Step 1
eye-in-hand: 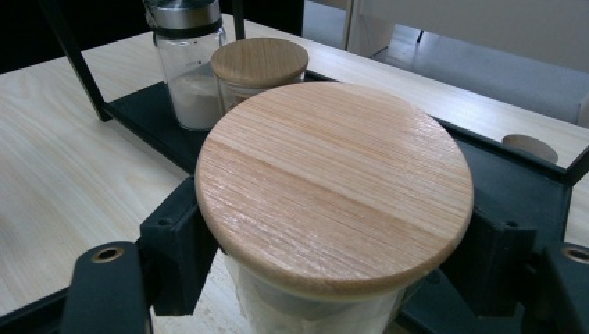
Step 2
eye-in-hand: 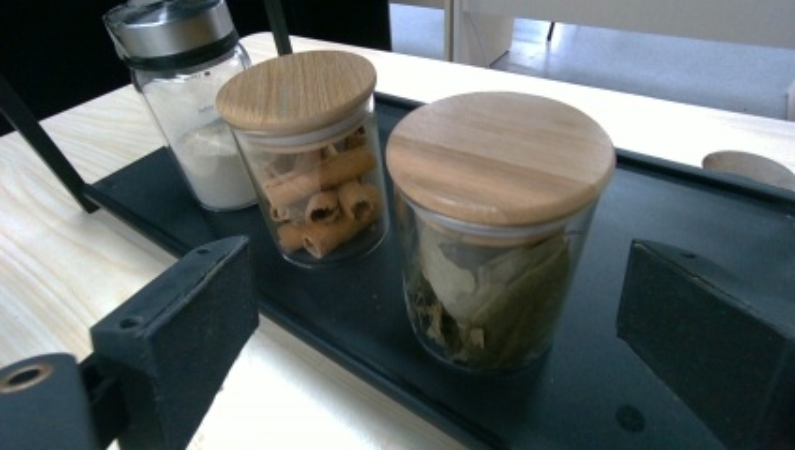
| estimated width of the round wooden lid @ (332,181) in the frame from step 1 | 5.4 centimeters |
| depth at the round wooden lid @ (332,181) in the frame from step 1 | 6.0 centimeters |
